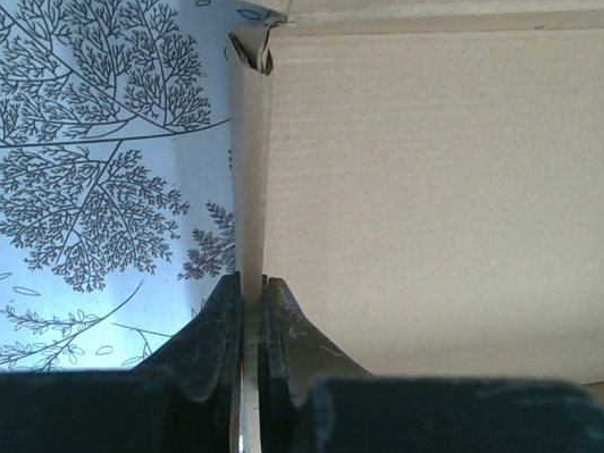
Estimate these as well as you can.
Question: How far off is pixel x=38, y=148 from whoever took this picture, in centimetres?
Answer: 15.1 cm

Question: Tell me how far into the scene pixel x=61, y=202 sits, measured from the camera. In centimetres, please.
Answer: 16.1 cm

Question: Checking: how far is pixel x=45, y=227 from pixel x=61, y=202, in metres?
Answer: 0.011 m

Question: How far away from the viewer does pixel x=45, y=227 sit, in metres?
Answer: 0.163 m

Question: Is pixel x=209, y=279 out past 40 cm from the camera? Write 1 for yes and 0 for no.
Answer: 0

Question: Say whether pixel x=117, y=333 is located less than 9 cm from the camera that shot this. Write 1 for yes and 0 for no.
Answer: 0

